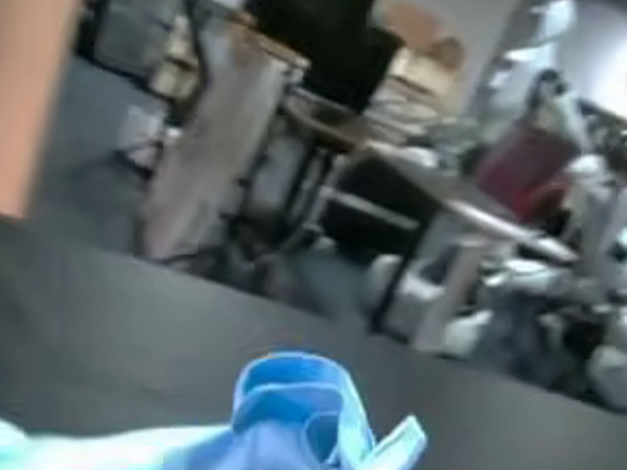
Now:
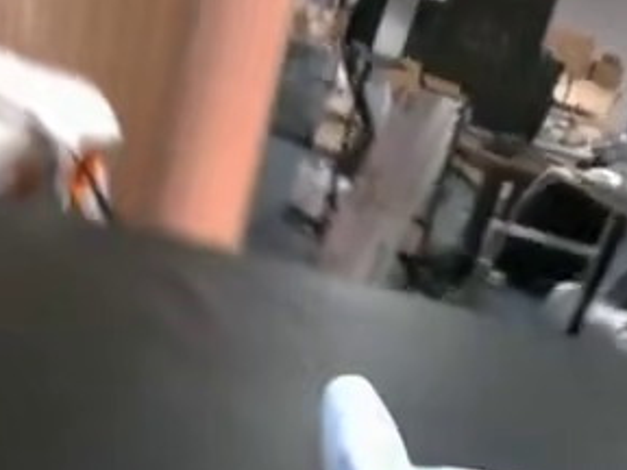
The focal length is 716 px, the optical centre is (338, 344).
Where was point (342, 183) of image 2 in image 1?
[172, 132]
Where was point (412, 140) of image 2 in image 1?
[242, 97]
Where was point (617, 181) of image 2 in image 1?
[431, 163]
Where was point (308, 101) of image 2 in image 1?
[146, 40]
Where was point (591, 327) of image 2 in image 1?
[403, 299]
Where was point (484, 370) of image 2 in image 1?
[196, 341]
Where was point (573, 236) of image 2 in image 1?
[398, 210]
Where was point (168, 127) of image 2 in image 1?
out of view
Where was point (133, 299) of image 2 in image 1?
out of view
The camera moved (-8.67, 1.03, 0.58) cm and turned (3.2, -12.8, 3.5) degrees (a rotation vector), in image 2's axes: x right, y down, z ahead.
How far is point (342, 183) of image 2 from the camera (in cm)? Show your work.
Same point in image 1: (172, 132)
Lens distortion: small
Without the rotation = (172, 132) rotated by (-3.2, 12.8, -3.5) degrees = (325, 185)
Shift in x = 325 - 342 = -17 px
Pixels from centre = 325 - 338 = -13 px
Depth = (focal length * move right - pixels from centre * move ahead) / shift = (716 * (-8.67) - (-13) * 0.58) / (-17) = (-6207.72 - (-7.54)) / (-17) = -6200.18 / (-17) = 364.7 cm
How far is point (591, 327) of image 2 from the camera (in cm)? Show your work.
Same point in image 1: (403, 299)
Lens distortion: small
Without the rotation = (403, 299) rotated by (-3.2, 12.8, -3.5) degrees = (568, 329)
Shift in x = 568 - 591 = -23 px
Pixels from centre = 568 - 338 = 230 px
Depth = (focal length * move right - pixels from centre * move ahead) / shift = (716 * (-8.67) - 230 * 0.58) / (-23) = (-6207.72 - 133.4) / (-23) = -6341.12 / (-23) = 275.7 cm
